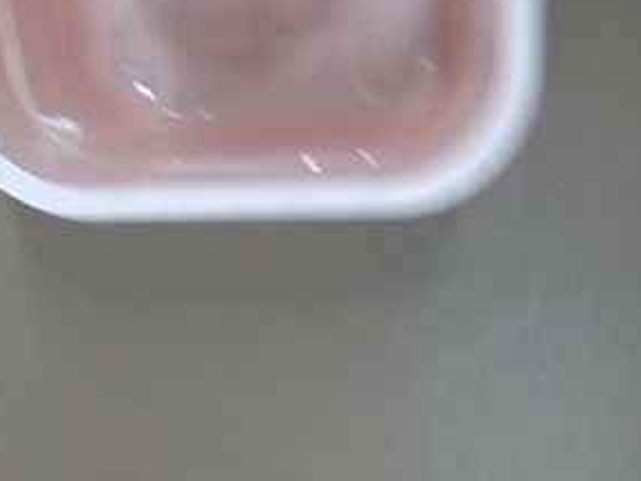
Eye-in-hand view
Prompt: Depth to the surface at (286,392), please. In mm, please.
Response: 515

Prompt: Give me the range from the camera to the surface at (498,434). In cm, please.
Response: 51.1

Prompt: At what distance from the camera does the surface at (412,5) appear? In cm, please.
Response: 45.8

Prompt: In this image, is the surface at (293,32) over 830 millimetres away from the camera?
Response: No.

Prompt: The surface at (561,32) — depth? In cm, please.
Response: 46.2

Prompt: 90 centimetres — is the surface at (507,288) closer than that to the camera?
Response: Yes.

